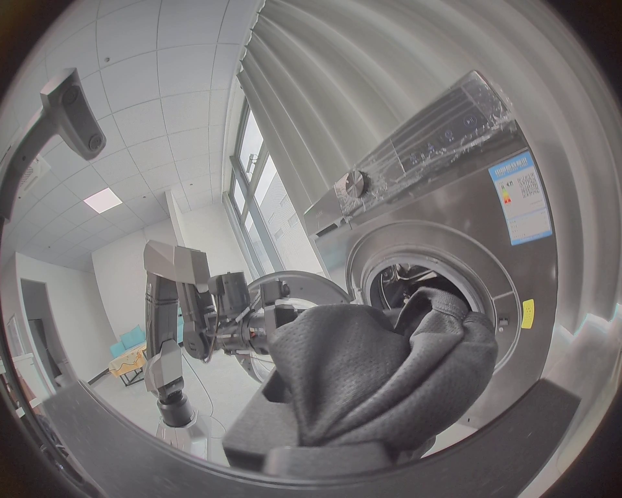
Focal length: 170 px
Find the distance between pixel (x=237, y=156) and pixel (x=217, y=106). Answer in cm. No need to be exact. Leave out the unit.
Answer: 111
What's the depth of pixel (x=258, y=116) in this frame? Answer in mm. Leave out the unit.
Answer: 1231
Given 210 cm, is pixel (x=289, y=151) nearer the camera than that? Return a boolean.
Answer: True
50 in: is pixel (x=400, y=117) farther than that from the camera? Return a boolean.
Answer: False
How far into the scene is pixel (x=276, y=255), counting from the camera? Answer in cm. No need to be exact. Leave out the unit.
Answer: 271
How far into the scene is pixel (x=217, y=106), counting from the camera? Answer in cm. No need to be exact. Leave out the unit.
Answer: 163
